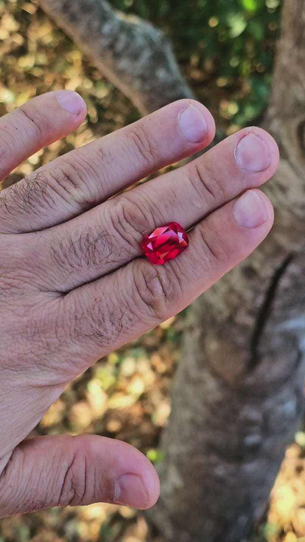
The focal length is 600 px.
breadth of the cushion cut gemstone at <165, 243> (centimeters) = 1
